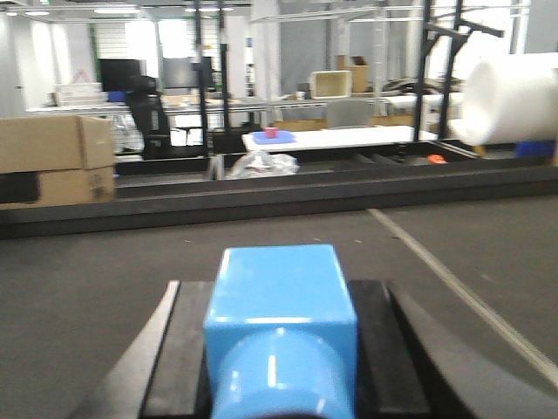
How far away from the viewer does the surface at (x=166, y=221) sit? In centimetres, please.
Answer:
107 cm
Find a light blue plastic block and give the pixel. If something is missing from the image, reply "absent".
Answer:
(x=281, y=319)
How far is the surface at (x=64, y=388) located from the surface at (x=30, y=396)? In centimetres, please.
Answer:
4 cm
